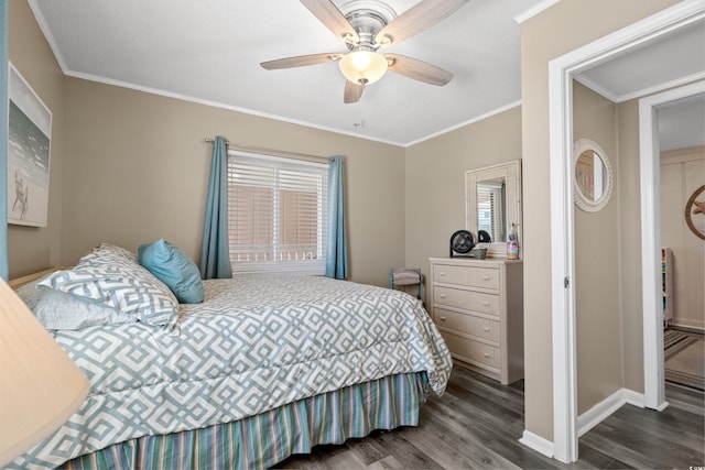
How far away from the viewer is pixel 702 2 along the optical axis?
135cm

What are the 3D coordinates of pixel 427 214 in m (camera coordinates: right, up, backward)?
(0.96, 0.27, -4.31)

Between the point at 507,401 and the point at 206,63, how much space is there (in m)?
3.41

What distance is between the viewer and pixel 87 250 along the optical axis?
2.80m

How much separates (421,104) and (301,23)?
5.20 feet

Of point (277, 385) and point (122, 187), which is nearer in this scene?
point (277, 385)

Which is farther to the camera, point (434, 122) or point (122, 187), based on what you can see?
point (434, 122)

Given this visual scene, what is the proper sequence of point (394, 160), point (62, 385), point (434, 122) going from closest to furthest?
1. point (62, 385)
2. point (434, 122)
3. point (394, 160)

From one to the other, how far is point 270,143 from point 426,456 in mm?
3110

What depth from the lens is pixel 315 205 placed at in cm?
402

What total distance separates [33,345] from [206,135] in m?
3.20

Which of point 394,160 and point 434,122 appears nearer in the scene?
point 434,122

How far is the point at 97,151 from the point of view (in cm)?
284

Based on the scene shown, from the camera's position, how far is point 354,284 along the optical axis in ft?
8.76

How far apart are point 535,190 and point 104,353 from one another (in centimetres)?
224

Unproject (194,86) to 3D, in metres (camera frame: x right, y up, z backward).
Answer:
(-1.38, 1.30, -2.97)

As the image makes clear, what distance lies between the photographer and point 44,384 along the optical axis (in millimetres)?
444

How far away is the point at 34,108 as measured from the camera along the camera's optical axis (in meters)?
1.96

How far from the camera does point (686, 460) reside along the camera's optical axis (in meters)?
1.81

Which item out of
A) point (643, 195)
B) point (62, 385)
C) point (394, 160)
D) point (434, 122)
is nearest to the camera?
point (62, 385)

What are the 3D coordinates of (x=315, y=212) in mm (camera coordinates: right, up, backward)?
(-437, 261, -4016)

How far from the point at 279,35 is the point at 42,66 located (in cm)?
153

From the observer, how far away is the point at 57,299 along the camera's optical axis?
1340 mm
